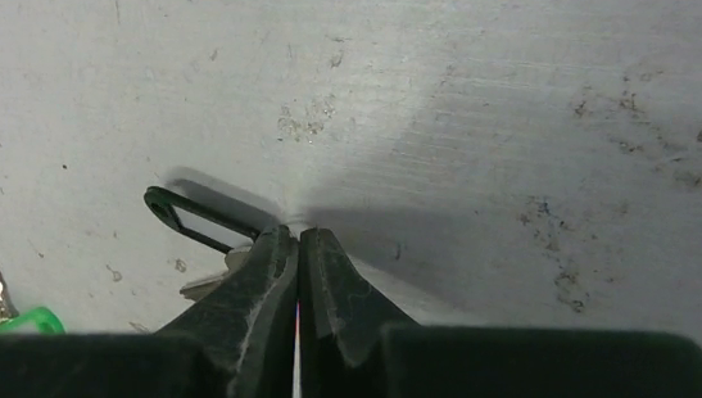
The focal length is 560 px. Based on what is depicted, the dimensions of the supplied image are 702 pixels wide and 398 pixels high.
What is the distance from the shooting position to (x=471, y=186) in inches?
5.20

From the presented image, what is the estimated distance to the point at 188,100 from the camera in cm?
15.7

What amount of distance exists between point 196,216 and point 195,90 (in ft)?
0.136

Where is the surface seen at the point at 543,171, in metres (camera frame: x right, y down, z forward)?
(0.041, -0.006, 0.123)

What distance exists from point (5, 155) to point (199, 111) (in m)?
0.106

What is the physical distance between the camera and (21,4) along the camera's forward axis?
0.170m

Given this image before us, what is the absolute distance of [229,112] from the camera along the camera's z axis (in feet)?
0.500

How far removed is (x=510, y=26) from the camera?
0.372 ft

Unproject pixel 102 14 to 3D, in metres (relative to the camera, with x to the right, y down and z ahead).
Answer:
(-0.074, -0.055, 0.158)

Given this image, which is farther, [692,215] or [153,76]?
[153,76]

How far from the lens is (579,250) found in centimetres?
12.8

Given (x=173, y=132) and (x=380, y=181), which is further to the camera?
(x=173, y=132)

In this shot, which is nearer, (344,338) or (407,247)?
(344,338)

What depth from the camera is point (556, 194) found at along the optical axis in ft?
0.408

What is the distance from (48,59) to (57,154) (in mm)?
36

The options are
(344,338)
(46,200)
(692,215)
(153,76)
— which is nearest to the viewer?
(344,338)

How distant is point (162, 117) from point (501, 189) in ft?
0.329

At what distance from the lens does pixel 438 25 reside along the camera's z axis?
0.119 m

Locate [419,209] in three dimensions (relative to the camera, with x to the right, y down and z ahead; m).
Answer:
(0.016, 0.002, 0.140)

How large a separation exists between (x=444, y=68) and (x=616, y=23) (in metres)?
0.034

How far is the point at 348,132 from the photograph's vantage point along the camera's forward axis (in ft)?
0.458

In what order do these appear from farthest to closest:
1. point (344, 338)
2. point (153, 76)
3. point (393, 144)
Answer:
point (153, 76), point (393, 144), point (344, 338)

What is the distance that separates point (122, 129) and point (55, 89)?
0.031 m
